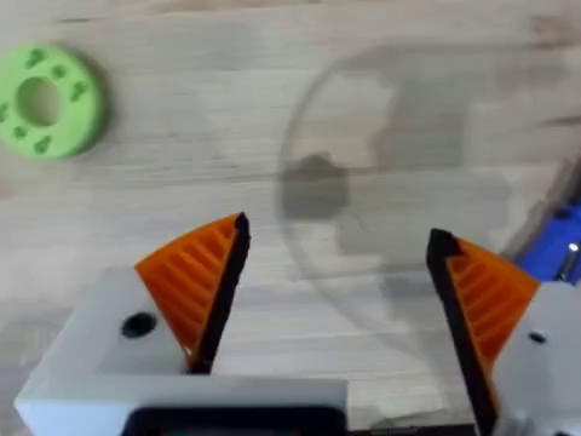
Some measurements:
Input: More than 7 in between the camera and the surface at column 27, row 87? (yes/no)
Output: Yes
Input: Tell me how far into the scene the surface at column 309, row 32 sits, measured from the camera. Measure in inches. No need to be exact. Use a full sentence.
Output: The z-distance from the camera to the surface at column 309, row 32 is 14 in.
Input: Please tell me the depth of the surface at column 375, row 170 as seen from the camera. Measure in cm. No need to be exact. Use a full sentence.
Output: Measured from the camera, the surface at column 375, row 170 is 36 cm away.
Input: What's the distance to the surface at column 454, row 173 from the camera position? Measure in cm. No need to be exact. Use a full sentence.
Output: The camera sees the surface at column 454, row 173 at a depth of 36 cm.
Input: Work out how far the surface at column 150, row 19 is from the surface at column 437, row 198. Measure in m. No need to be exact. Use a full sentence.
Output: Between the surface at column 150, row 19 and the surface at column 437, row 198, the distance is 0.27 m.
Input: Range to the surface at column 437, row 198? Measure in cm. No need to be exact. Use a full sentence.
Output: The distance from the camera to the surface at column 437, row 198 is 36 cm.
